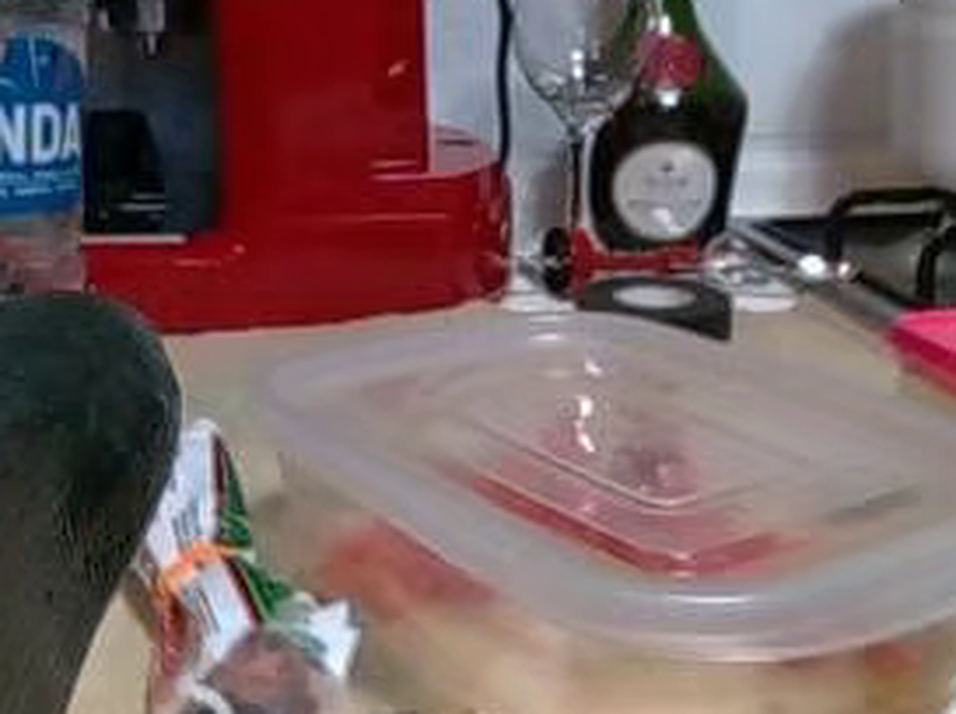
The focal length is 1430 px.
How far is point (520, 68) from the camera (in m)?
0.75
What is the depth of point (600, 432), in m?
0.37
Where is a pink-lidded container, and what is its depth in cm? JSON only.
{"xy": [709, 568], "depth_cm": 27.4}
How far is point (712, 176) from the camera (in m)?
0.77
